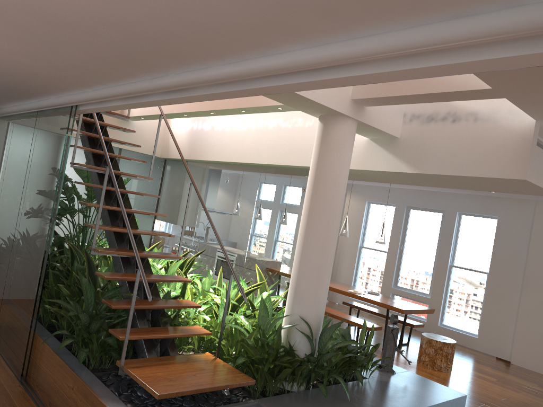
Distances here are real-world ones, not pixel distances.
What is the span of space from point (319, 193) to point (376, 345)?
1561mm

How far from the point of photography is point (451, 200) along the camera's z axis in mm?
8806

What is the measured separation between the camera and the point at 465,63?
1.47m

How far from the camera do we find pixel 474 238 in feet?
27.9

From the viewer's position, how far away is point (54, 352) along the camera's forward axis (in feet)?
11.7

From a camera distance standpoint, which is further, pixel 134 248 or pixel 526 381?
pixel 526 381

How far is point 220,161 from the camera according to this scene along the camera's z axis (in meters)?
6.31

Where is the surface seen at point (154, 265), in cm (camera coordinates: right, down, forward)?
(-128, 68, 516)

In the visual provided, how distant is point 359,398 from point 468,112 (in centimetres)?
247

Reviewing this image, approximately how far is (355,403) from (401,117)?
8.06 feet

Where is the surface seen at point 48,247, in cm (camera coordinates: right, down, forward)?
(-184, 36, 388)

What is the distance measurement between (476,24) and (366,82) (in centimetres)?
59

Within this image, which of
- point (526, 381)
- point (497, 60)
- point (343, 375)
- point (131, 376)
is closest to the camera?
point (497, 60)

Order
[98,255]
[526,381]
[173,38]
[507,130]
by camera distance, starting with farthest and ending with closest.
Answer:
[526,381]
[98,255]
[507,130]
[173,38]

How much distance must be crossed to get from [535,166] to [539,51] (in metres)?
2.94

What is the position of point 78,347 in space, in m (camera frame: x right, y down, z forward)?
(-1.46, 1.09, 3.56)

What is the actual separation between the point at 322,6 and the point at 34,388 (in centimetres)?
372

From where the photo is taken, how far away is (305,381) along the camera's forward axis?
3662 mm

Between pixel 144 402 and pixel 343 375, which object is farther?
pixel 343 375

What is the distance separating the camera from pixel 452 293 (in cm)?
862

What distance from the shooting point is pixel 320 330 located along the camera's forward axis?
3.82m

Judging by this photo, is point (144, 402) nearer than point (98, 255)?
Yes

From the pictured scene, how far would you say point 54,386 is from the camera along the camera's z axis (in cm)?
345
